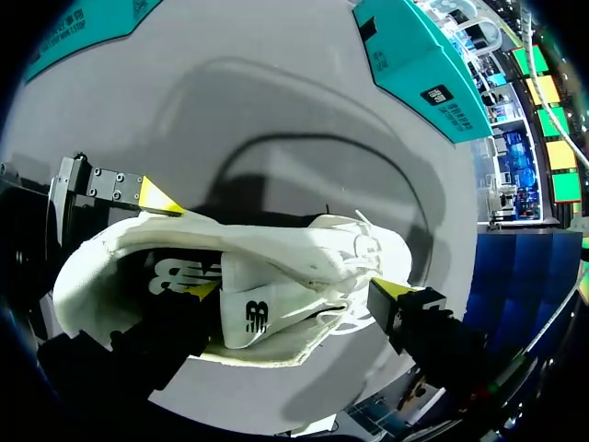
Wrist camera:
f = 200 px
Comparing how far point (416, 166) and point (169, 189) are from the camera, the farther is point (416, 166).
The distance of point (346, 354) from point (371, 83) is about 0.425 metres.
The real-world distance between point (416, 166) and point (169, 189) is approximately 0.363 metres.
